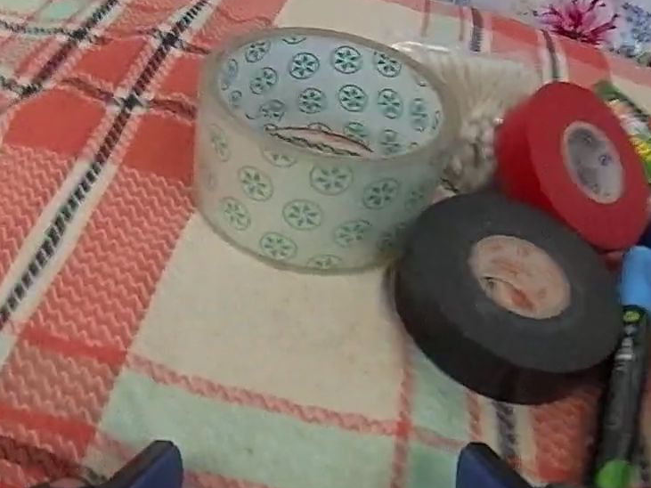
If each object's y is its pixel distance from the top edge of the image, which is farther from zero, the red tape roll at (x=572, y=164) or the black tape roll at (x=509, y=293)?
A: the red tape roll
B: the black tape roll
B
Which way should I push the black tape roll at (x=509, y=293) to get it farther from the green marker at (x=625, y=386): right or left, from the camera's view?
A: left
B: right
A
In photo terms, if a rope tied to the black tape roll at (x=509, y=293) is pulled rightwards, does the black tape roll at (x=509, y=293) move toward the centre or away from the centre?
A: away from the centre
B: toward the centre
A
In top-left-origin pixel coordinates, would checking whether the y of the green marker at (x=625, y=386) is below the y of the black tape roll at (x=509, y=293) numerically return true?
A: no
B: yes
A
